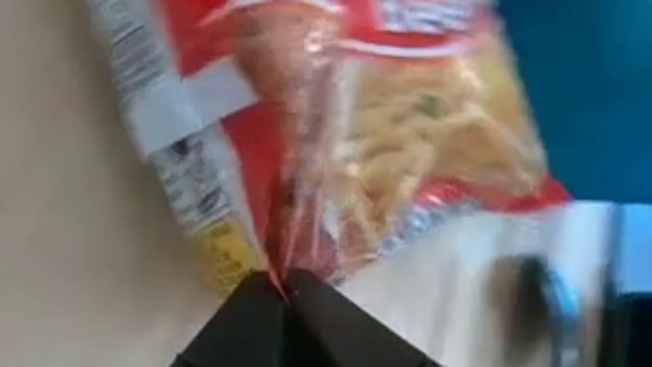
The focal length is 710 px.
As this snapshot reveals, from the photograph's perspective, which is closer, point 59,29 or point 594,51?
point 59,29

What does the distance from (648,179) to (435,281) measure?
83 mm

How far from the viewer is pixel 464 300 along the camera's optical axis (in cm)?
24.4

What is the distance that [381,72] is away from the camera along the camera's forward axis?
0.431 feet

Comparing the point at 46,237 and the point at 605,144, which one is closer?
the point at 46,237

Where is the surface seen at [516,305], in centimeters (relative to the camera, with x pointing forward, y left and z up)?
(27.6, -7.0, -4.5)

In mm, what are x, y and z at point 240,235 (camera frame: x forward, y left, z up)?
(115, 14, -9)

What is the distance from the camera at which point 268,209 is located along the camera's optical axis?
111 millimetres

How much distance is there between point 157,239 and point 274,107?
1.76 inches

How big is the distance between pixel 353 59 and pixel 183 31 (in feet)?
0.10

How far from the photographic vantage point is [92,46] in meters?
0.13

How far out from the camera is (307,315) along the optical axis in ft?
0.29

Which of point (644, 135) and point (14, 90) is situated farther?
point (644, 135)

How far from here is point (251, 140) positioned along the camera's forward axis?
0.11 metres

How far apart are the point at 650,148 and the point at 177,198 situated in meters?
0.18

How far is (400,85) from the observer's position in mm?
135

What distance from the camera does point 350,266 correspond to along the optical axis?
0.13 m

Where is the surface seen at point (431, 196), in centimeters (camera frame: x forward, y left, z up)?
(14.4, -2.0, -0.3)

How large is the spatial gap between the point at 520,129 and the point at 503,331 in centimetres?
11.9

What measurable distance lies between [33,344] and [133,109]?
1.70 inches

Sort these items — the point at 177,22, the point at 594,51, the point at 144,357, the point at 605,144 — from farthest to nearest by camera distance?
the point at 605,144 → the point at 594,51 → the point at 144,357 → the point at 177,22

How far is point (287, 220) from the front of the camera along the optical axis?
11.1cm

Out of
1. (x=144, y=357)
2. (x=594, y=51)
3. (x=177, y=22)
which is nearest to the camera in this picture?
(x=177, y=22)
